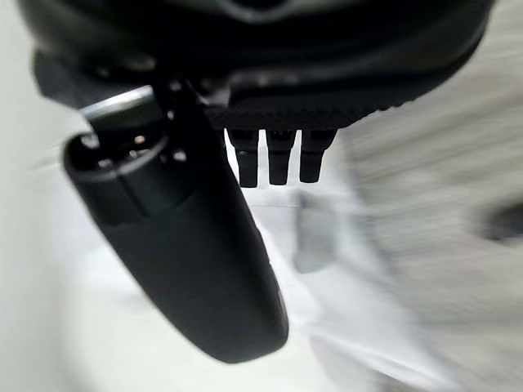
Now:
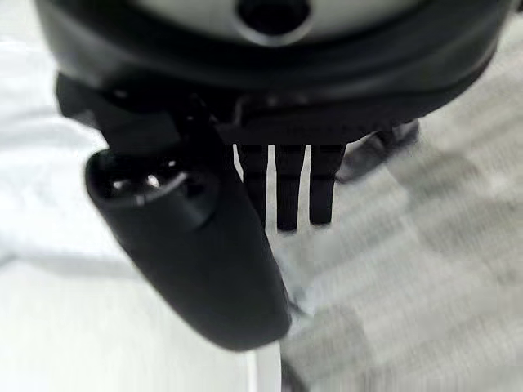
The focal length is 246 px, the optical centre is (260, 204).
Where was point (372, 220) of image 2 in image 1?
[491, 296]
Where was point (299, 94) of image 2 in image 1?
on the gripper
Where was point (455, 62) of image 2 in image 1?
on the gripper
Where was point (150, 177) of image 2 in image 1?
moved
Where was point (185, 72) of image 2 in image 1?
on the gripper
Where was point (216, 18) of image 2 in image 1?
moved
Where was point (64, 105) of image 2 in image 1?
on the gripper
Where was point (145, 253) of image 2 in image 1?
on the gripper
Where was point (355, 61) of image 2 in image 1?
on the gripper
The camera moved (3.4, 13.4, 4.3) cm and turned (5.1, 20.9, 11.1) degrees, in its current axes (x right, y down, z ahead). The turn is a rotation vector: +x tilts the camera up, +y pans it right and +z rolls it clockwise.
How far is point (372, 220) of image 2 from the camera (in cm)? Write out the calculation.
Match in image 1: (491, 296)
Lens distortion: small
Without the rotation = (491, 296) rotated by (-5.1, -20.9, -11.1) degrees = (376, 268)
Disparity in y = 268 - 220 = 48 px
Pixels from centre = 268 - 204 = 64 px
Depth = (focal length · move down - pixels from centre · move ahead) / disparity = (246 · 13.4 - 64 · 4.3) / 48 = (3296.4 - 275.2) / 48 = 3021.2 / 48 = 62.9 cm
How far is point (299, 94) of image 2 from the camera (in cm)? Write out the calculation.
Match in image 1: it moves with the camera, so can't triangulate
Depth by eye ≈ 7.2 cm
